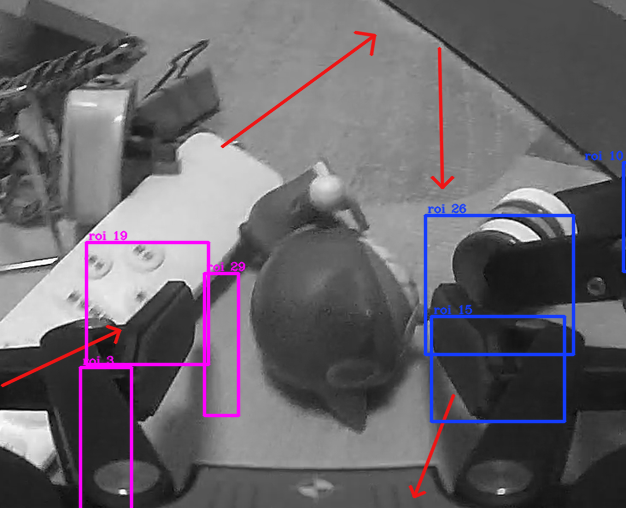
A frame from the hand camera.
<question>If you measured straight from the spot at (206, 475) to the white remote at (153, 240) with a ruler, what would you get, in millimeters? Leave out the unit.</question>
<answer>132</answer>
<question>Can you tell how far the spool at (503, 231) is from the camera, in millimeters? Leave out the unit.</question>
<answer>177</answer>
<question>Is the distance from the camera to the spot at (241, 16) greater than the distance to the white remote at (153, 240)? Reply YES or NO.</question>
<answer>YES</answer>
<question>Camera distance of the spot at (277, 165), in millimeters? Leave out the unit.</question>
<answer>242</answer>
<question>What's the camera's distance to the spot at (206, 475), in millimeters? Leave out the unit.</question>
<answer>66</answer>
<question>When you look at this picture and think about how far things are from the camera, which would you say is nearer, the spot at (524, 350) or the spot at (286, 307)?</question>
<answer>spot at (524, 350)</answer>
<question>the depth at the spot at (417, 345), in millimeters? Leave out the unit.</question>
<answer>193</answer>
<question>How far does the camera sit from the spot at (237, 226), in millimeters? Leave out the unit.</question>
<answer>198</answer>
